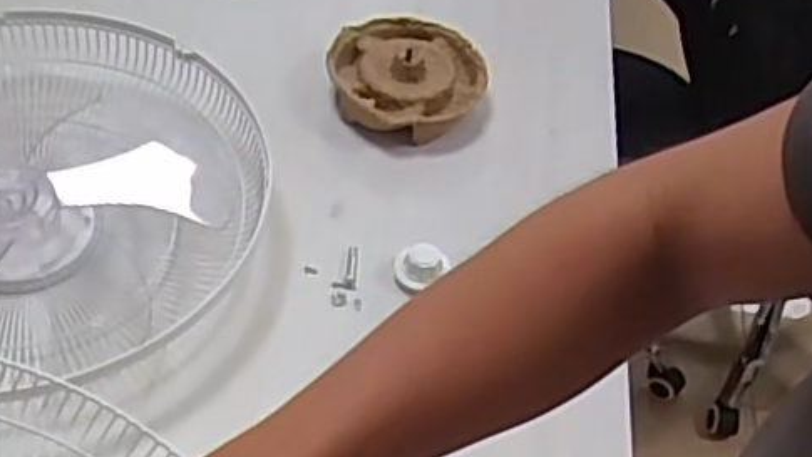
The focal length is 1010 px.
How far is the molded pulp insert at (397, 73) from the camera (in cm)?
104.5
